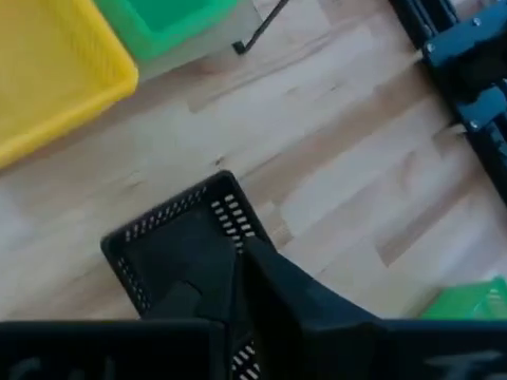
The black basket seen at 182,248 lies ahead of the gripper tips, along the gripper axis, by 0.172m.
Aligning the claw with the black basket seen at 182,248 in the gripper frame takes 0.032m to the left and 0.094m down.
